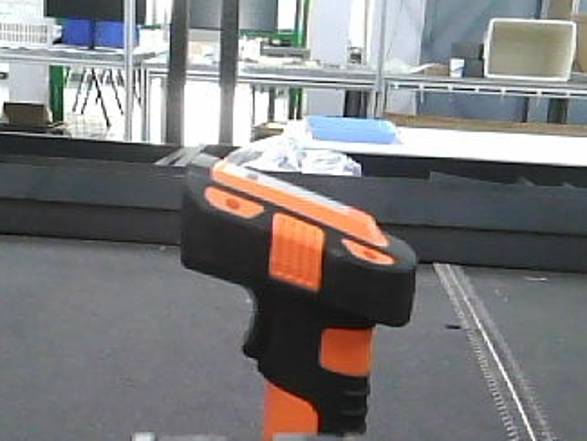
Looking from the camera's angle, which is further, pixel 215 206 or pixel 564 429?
pixel 564 429

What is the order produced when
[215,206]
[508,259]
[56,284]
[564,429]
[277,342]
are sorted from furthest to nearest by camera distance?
[508,259]
[56,284]
[564,429]
[277,342]
[215,206]

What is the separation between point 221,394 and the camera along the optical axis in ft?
1.93

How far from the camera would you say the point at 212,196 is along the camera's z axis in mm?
349

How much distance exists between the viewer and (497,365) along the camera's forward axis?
673mm

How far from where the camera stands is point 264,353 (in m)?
0.38

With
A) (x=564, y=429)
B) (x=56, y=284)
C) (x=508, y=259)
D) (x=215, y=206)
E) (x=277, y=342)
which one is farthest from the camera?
(x=508, y=259)

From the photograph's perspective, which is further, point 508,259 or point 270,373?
point 508,259

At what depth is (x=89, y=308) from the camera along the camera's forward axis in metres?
0.75

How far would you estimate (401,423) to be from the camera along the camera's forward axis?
0.56 m

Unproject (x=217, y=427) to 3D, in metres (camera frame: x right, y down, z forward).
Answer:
(-0.047, 0.128, 0.545)

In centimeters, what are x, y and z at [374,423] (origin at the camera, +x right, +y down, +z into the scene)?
(5.1, 12.9, 56.1)

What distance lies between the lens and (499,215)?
943 millimetres

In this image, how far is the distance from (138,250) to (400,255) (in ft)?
2.00

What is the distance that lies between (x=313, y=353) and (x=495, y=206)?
2.000 ft

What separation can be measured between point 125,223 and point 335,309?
2.110 feet

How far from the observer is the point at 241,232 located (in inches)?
13.52

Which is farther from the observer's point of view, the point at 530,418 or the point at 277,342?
the point at 530,418

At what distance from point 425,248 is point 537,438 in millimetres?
409

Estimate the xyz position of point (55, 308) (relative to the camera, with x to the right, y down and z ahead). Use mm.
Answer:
(-201, 74, 741)

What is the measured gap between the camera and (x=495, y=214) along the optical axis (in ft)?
3.09

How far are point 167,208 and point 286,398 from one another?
1.977 ft

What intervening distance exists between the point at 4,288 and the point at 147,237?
0.21 meters
